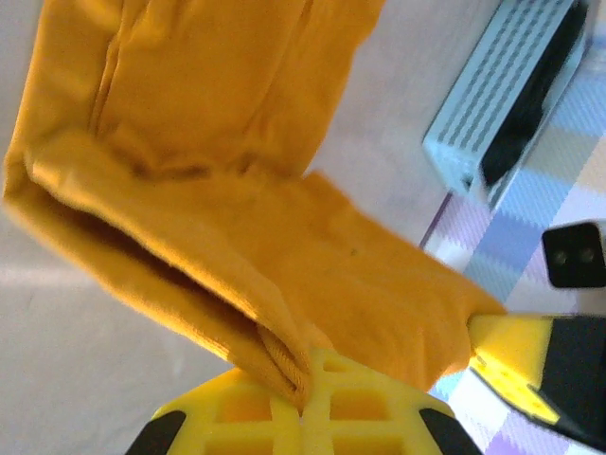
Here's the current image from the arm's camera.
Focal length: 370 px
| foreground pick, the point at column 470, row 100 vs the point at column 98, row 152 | the point at column 98, row 152 |
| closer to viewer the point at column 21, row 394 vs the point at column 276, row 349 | the point at column 276, row 349 |
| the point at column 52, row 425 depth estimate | 27 cm |
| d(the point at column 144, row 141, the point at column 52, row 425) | 22 cm |
